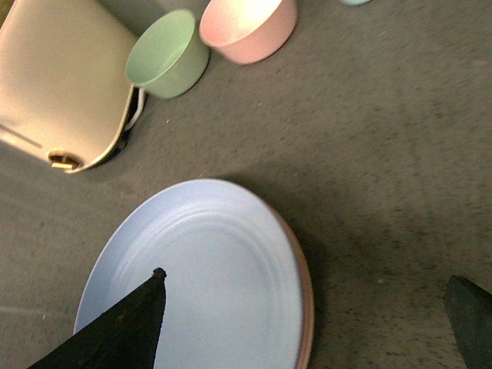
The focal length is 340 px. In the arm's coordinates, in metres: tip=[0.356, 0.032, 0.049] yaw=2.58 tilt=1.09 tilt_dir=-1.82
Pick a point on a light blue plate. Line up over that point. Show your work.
Light blue plate: at (206, 291)
Spot straight below the gripper: (402, 338)
Offset right in the picture ≈ -0.144 m
Offset up in the picture ≈ 0.042 m
Picture right, in the arm's axes = (cos(yaw), sin(yaw)) = (cos(2.58), sin(2.58)) = (-0.846, 0.533)
Picture up, in the arm's axes = (-sin(yaw), cos(yaw)) = (-0.533, -0.846)
Move = offset right × picture right + offset up × picture up = -0.144 × (-0.846, 0.533) + 0.042 × (-0.533, -0.846) = (0.099, -0.112) m
Target = tip + move = (0.356, 0.032) + (0.099, -0.112) = (0.455, -0.080) m
Length of the move = √(0.099² + (-0.112)²) = 0.149 m
Lined up before moving (within 0.02 m)? 0.149 ≥ 0.02, so no
